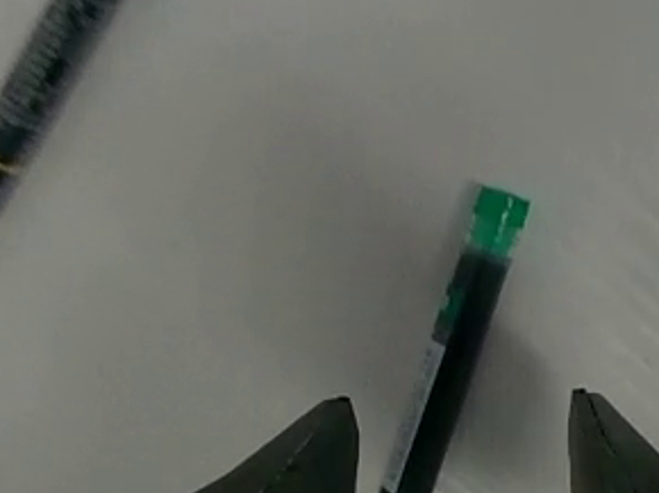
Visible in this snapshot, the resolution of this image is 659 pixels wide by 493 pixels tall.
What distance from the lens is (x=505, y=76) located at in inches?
6.25

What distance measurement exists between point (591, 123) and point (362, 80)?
4.2cm

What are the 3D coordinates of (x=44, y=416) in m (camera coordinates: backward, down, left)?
(-0.190, 0.034, 0.056)

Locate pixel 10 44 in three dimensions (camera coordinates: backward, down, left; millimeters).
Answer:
(-182, -37, 58)

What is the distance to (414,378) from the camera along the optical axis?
0.170m

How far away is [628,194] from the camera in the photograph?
15.5 centimetres

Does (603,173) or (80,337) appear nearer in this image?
(603,173)

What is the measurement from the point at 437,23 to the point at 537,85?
0.068 feet

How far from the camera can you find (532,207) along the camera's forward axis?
6.31 inches

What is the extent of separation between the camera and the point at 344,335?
0.172m

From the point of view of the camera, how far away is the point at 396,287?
16.9cm

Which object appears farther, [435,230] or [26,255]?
[26,255]

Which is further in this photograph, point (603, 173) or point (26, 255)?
point (26, 255)

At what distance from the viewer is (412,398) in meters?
0.169

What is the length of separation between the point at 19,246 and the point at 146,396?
38 millimetres

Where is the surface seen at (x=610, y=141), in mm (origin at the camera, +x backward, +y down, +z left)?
(-155, -19, -50)

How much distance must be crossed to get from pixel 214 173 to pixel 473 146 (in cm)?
4.9

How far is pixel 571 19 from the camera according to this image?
0.507 ft

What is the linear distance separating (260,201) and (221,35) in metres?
0.031

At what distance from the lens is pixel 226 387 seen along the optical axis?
18.0 cm

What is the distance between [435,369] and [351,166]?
0.132ft
